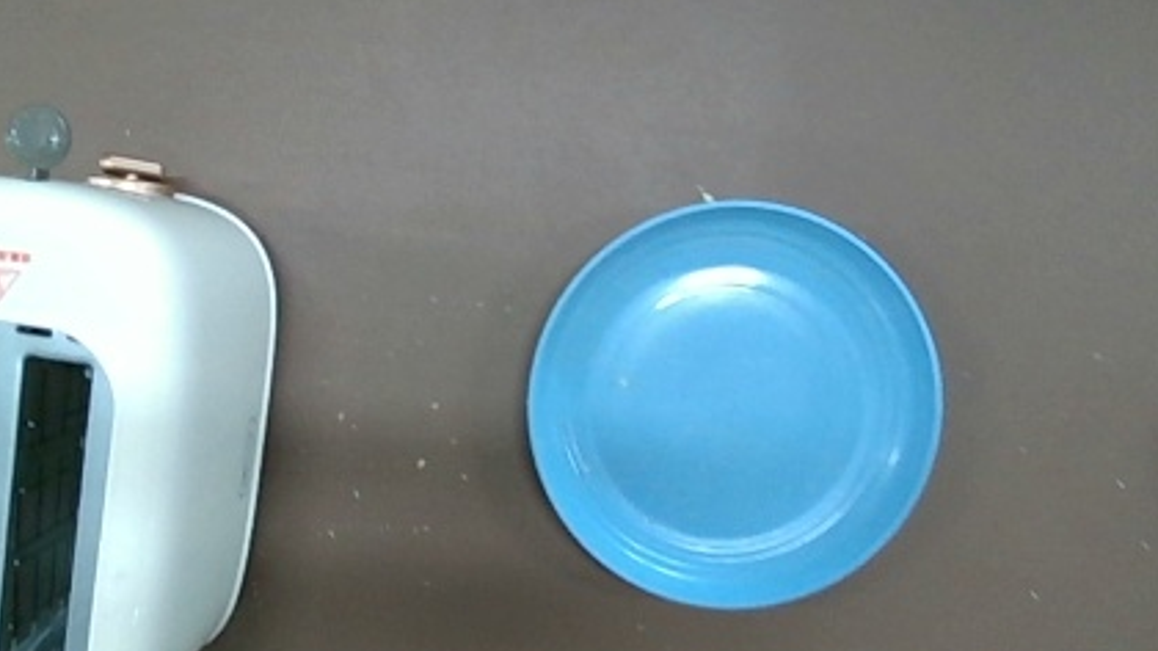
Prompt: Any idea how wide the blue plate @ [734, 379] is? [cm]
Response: 19.8 cm.

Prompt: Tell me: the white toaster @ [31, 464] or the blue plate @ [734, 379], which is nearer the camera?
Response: The white toaster.

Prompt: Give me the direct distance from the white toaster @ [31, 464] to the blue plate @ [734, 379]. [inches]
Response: 12.8 in.

